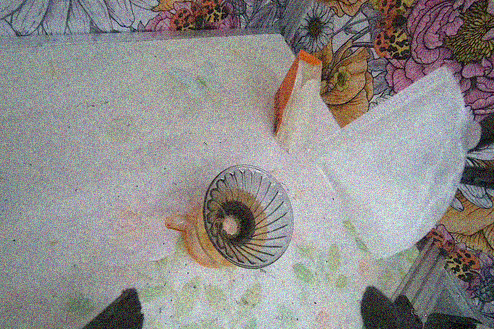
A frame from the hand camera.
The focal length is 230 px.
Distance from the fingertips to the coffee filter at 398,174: 156 mm.
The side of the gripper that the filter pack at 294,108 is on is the right.
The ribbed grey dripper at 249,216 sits 221 mm from the gripper's fingertips.
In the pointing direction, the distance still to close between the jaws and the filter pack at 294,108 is 414 mm.
